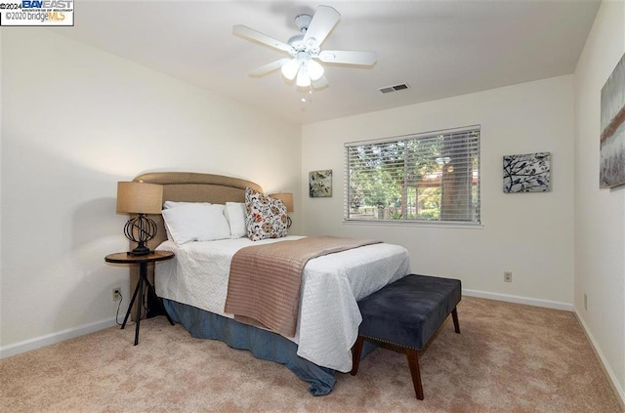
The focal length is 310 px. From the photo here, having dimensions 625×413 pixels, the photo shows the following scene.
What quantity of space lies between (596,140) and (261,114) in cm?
357

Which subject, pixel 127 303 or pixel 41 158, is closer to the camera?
pixel 41 158

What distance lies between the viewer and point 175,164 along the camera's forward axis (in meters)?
3.35

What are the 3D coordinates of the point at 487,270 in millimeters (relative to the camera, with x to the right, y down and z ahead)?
(2014, 741, 3619)

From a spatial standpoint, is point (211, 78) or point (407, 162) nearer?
point (211, 78)

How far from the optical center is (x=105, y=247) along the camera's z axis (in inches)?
109

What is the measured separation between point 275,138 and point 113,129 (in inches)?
87.2

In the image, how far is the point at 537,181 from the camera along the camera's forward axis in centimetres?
331

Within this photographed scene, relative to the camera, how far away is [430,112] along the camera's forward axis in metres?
3.97

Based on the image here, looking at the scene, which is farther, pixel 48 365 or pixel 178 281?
pixel 178 281

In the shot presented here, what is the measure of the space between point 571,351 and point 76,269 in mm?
3856

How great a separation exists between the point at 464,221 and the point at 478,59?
181 cm

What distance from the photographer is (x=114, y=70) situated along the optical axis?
2.84 m

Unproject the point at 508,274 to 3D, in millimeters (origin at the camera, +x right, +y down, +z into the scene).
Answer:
(2176, 760, 3500)

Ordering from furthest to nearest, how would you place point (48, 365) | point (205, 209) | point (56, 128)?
point (205, 209)
point (56, 128)
point (48, 365)

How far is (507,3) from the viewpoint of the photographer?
82.3 inches

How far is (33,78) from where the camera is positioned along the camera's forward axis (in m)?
2.37

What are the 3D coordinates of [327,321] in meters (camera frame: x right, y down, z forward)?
(0.09, 0.65, 1.78)

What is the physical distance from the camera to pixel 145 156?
3.08 m

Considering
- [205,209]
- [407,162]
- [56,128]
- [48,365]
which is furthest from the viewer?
[407,162]

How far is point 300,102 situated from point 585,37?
110 inches

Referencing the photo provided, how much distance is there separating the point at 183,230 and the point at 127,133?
106 centimetres

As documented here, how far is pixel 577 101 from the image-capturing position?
9.67 ft
